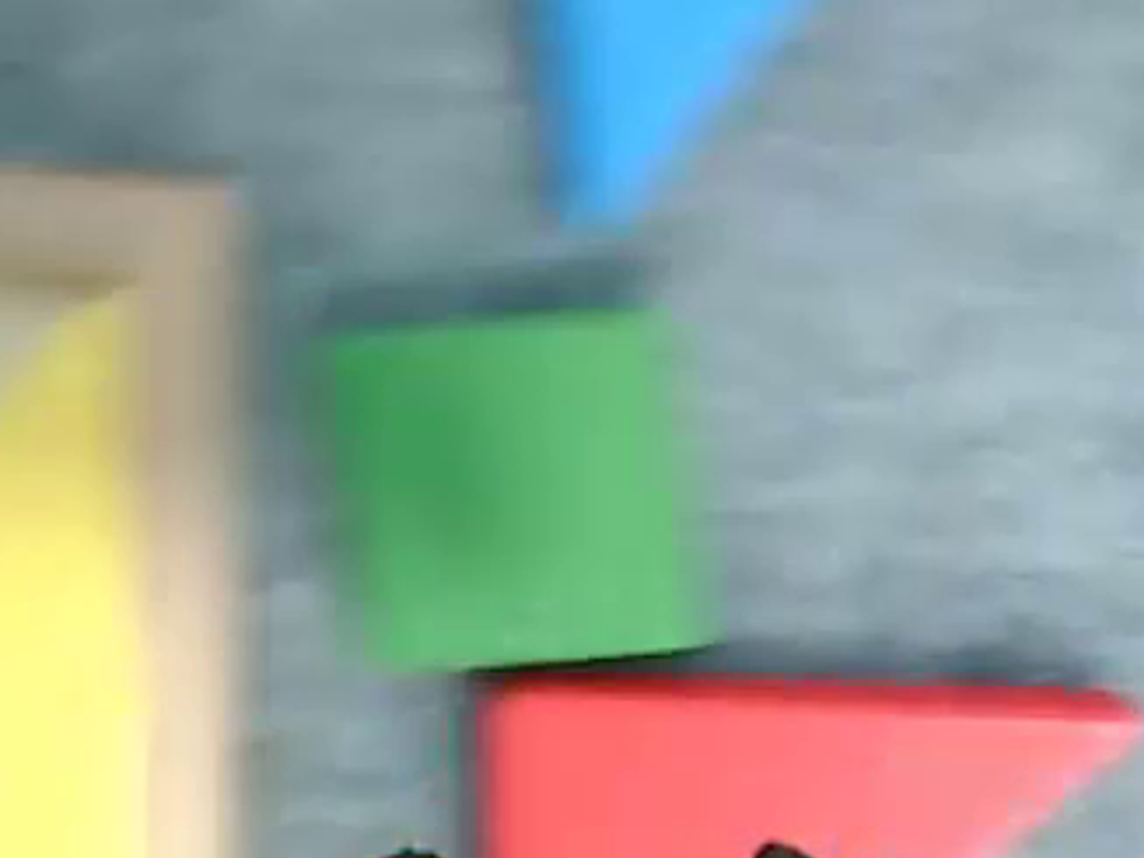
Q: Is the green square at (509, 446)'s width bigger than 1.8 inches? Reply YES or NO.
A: NO
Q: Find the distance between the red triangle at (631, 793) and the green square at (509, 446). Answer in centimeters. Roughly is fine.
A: It's about 4 centimeters.
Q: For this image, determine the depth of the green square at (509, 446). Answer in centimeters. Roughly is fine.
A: Its depth is about 16 centimeters.
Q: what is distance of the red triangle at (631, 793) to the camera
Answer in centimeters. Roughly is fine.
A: Approximately 17 centimeters.
